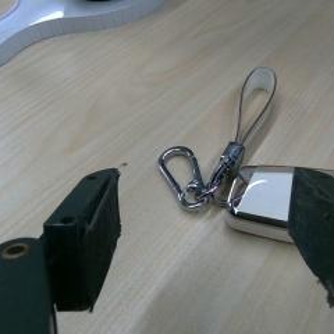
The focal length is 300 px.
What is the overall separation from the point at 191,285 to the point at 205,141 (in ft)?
0.29

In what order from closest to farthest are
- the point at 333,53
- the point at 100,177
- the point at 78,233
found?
the point at 78,233
the point at 100,177
the point at 333,53

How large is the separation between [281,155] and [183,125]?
0.07 m

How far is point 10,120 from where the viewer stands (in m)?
0.22

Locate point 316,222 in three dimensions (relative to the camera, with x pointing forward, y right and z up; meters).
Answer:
(0.082, 0.042, -0.015)

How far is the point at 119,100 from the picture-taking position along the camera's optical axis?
0.22m

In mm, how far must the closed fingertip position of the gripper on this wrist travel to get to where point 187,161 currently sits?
68

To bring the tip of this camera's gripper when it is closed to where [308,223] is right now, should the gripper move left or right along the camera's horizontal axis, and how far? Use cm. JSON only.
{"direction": "right", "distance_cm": 2.7}

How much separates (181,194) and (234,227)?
3.4 centimetres

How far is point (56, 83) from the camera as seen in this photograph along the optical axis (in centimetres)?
24.5

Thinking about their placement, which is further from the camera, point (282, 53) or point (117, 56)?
point (117, 56)

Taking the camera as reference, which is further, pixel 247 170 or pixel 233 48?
pixel 233 48

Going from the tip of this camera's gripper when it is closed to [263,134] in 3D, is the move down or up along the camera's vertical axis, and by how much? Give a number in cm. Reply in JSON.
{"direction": "up", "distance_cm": 2.8}

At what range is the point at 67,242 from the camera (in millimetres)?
68

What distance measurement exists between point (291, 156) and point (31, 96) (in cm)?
19.4

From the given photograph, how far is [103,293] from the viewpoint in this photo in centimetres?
13.7

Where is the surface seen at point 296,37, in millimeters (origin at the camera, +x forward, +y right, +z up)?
(256, 113, 113)

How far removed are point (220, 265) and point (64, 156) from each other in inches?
4.59

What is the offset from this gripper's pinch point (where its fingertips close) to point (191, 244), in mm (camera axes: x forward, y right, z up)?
(34, -3, -30)

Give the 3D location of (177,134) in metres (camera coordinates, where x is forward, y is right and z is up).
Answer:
(0.196, 0.007, 0.021)

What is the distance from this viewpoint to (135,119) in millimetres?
209

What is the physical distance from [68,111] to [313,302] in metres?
0.19

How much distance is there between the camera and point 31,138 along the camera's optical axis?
20.7 cm

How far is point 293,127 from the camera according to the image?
0.19 metres

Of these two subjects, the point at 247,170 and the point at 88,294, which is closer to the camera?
the point at 88,294

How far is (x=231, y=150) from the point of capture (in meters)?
0.16

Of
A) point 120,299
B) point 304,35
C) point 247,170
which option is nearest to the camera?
point 120,299
